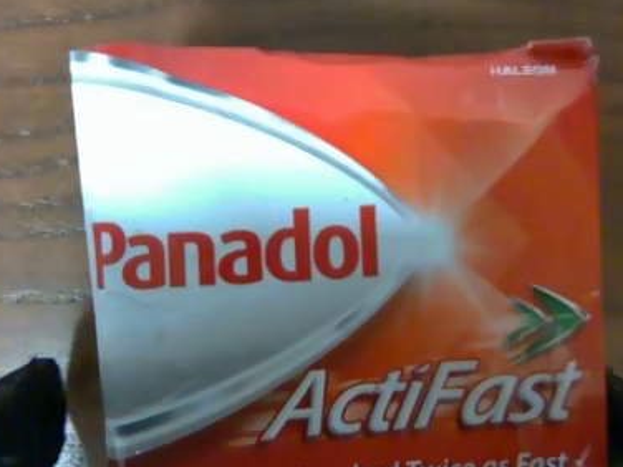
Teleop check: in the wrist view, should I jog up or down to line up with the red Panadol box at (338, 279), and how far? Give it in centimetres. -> Up: 3.5 cm.
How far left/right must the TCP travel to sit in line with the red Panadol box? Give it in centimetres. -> Right: 0.3 cm.
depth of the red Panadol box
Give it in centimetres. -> ~6.8 cm.
